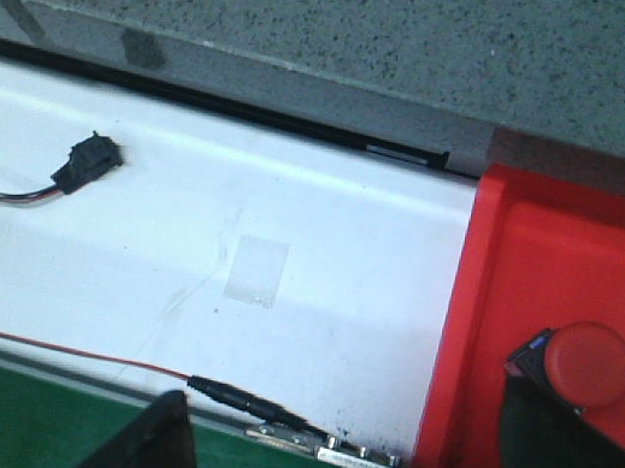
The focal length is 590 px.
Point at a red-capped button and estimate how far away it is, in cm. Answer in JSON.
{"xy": [589, 360], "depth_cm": 26.0}
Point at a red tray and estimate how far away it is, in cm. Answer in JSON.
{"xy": [559, 254], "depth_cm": 34.7}
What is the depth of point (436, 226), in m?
0.354
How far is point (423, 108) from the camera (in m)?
0.274
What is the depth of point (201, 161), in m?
0.367
